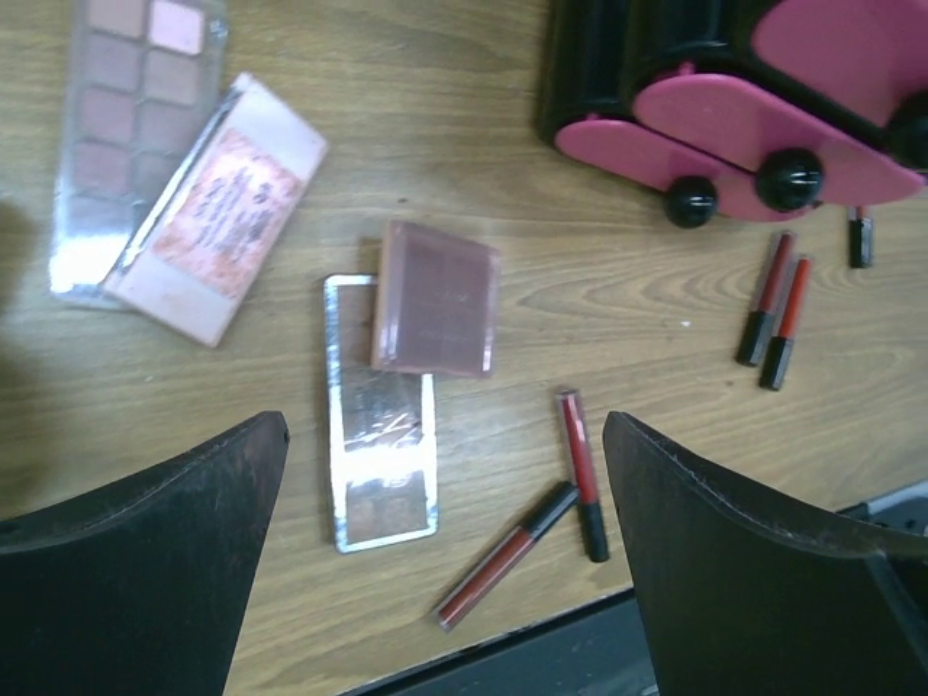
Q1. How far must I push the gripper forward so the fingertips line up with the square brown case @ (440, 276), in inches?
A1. about 5 inches

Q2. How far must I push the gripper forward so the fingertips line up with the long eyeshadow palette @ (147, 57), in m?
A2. about 0.16 meters

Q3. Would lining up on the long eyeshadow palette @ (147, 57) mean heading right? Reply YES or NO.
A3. NO

